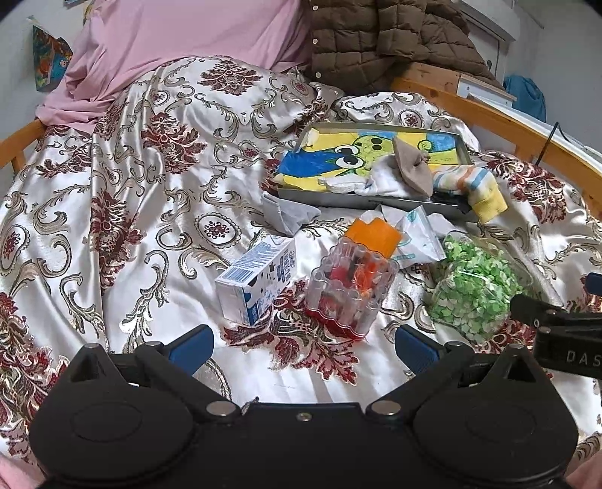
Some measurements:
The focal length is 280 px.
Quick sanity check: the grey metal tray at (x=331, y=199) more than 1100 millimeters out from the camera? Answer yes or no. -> No
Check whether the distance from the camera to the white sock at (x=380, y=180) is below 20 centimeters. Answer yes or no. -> No
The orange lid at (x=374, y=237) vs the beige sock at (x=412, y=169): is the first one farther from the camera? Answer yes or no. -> No
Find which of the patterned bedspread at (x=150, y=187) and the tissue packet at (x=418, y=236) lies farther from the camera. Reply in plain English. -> Of the patterned bedspread at (x=150, y=187) and the tissue packet at (x=418, y=236), the more distant from the viewpoint is the patterned bedspread.
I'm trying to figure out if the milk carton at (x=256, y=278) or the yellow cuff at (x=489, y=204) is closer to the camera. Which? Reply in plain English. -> Of the milk carton at (x=256, y=278) and the yellow cuff at (x=489, y=204), the one in front from the camera's view is the milk carton.
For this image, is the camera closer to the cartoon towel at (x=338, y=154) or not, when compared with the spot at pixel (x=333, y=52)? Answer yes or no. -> Yes
